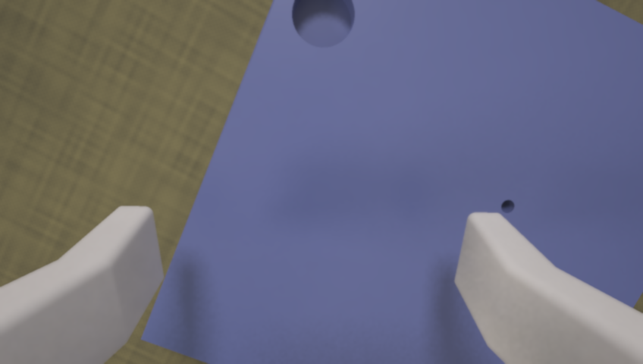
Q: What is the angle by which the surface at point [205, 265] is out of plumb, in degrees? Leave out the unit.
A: 90
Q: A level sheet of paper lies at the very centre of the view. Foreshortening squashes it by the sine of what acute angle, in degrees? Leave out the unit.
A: 79
